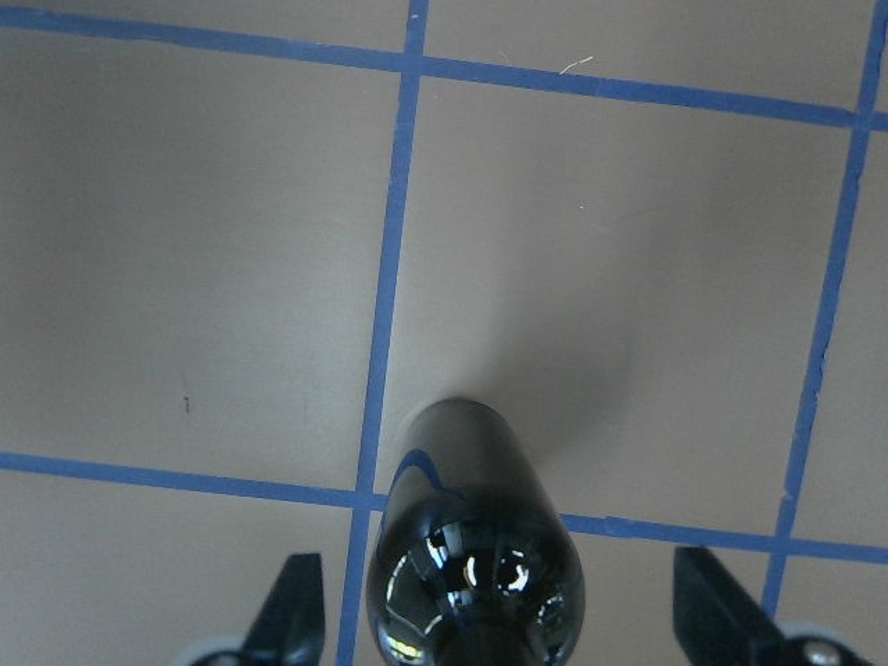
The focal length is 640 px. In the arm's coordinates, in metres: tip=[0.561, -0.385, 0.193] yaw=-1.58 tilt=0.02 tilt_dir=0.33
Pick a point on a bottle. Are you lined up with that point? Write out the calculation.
Bottle: pixel (476, 575)
Spot straight below the gripper: (487, 511)
Gap right in the image ≈ -0.004 m
Gap up in the image ≈ -0.014 m
Image right, in the arm's axes = (cos(yaw), sin(yaw)) = (cos(-1.58), sin(-1.58)) = (-0.009, -1.000)
Image up, in the arm's axes = (-sin(yaw), cos(yaw)) = (1.000, -0.009)
Move = gap right · image right + gap up · image up = -0.004 · (-0.009, -1.000) + (-0.014) · (1.000, -0.009) = (-0.014, 0.004) m
Target = tip + move = (0.561, -0.385) + (-0.014, 0.004) = (0.547, -0.381) m
Distance to move = √((-0.014)² + 0.004²) = 0.015 m
Lined up (within 0.02 m)? 0.015 < 0.02, so yes
